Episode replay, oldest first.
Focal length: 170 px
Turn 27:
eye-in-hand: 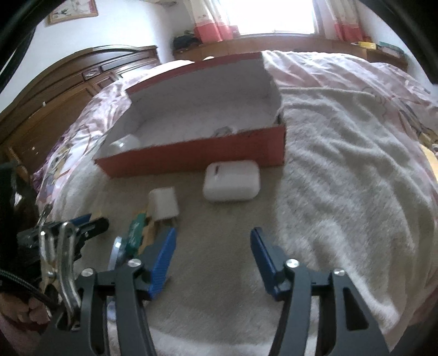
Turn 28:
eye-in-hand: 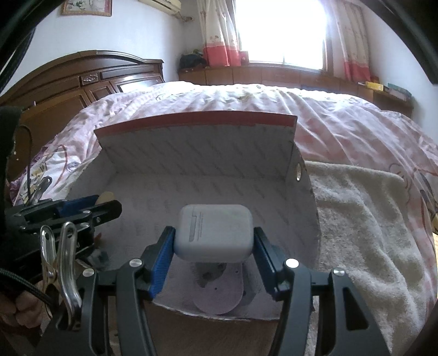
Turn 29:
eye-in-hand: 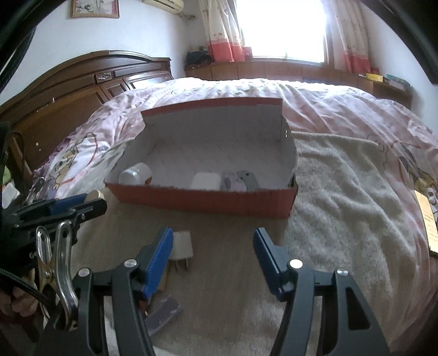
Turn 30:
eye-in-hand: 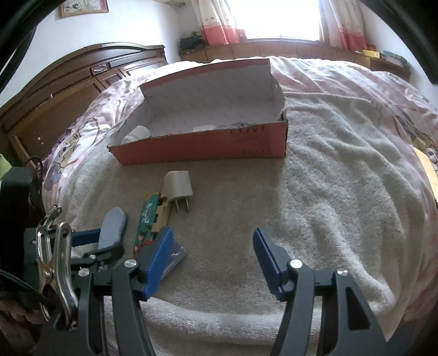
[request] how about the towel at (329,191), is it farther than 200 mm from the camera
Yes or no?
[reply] no
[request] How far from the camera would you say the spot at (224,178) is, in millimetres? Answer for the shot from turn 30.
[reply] Depth: 198 mm.
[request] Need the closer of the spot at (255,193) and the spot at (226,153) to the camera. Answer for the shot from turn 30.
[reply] Closer: the spot at (255,193)
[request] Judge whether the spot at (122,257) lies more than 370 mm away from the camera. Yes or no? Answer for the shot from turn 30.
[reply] no
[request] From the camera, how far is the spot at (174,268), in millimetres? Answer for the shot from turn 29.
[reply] Roughly 173 mm from the viewpoint.
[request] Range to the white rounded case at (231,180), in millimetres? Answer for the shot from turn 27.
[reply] 156 mm, roughly.
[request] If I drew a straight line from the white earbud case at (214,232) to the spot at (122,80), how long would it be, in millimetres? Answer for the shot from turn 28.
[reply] Roughly 1521 mm.
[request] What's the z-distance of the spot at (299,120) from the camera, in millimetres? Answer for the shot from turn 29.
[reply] 344 mm or so.
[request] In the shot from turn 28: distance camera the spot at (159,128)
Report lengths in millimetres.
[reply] The camera is 184 mm from the spot at (159,128).
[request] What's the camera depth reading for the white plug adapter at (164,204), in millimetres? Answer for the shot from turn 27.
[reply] The camera is 155 mm from the white plug adapter at (164,204).
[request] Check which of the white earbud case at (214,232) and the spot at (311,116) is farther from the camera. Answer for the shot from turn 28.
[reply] The spot at (311,116), by depth.
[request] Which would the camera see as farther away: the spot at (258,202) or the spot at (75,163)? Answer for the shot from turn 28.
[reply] Farther: the spot at (75,163)
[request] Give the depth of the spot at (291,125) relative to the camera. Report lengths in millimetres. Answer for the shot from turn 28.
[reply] Maybe 141 mm.
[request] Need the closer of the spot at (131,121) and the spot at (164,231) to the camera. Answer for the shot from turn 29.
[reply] The spot at (164,231), by the look of it.
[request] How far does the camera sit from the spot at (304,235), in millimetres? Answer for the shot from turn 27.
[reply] About 123 mm.
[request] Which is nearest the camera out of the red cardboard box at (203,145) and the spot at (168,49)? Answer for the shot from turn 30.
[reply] The red cardboard box at (203,145) is closer.
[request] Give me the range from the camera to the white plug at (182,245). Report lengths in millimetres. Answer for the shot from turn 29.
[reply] It's roughly 166 mm from the lens.
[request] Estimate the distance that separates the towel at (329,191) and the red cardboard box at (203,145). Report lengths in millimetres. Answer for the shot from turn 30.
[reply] Roughly 158 mm.
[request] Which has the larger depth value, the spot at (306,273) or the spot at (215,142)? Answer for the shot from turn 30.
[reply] The spot at (215,142) is the farther one.
